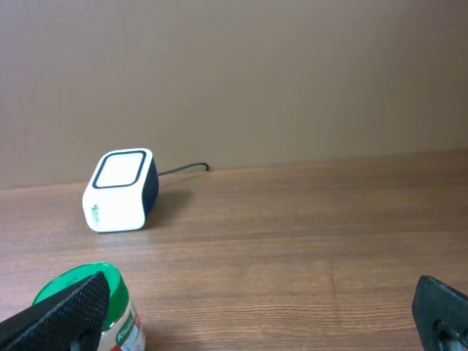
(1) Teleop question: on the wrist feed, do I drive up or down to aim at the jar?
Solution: down
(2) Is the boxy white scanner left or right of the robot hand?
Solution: left
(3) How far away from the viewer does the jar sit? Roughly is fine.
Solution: roughly 10 inches
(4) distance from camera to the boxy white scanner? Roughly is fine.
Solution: roughly 18 inches
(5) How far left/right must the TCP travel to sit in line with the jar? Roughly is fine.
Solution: 4 inches to the left
